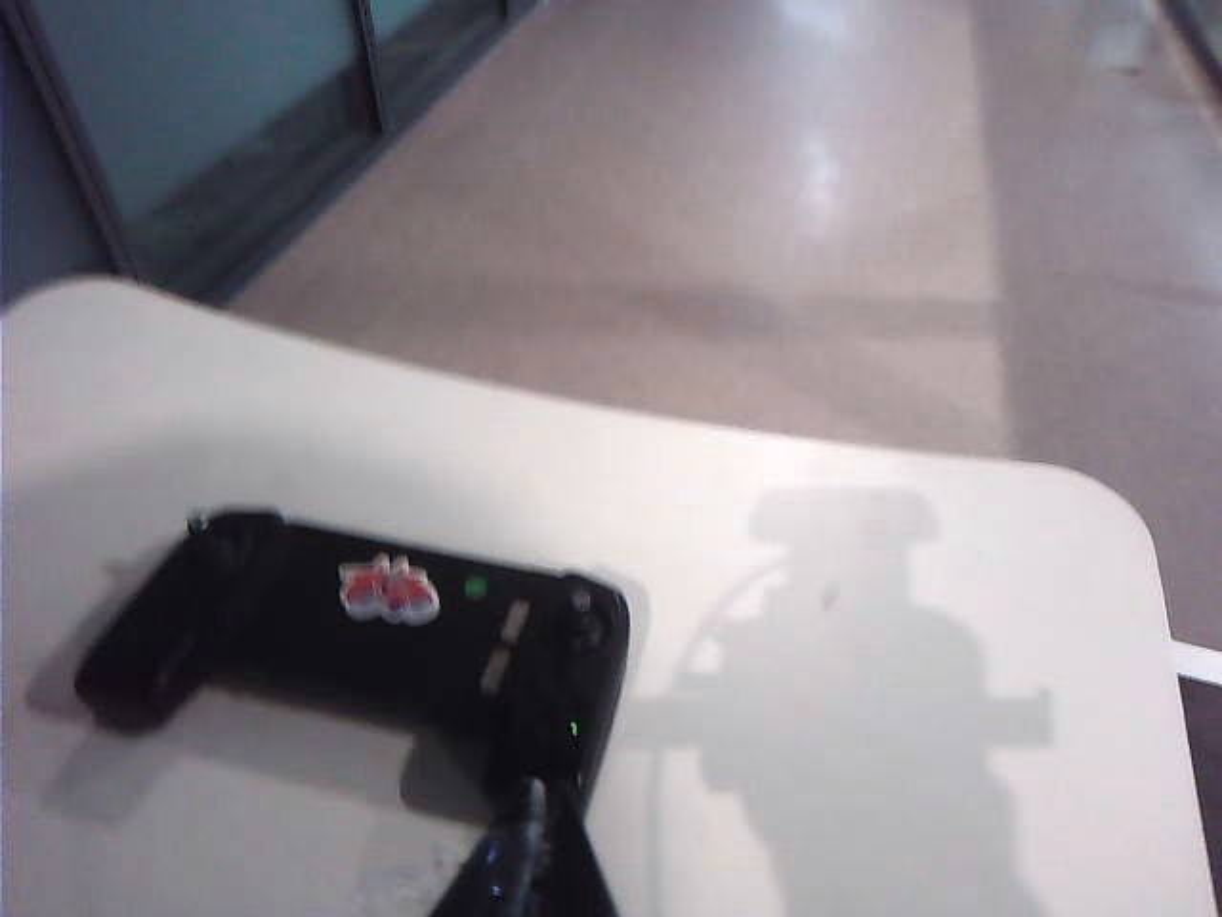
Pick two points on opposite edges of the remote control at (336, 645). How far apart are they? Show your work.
True size: about 20.6 cm
Opposite edges: (126, 607), (614, 697)
Size in the image = sqrt((614 - 126)^2 + (697 - 607)^2) = 496 px
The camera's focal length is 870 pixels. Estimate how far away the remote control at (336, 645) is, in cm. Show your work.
Depth = focal length * true size / size in the image = 870 * 20.6 / 496 = 36.1 cm
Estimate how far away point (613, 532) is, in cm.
45.7
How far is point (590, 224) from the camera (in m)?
1.92
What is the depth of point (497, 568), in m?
0.41
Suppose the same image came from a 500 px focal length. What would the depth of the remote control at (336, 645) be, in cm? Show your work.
Depth = focal length * true size / size in the image = 500 * 20.6 / 496 = 20.8 cm
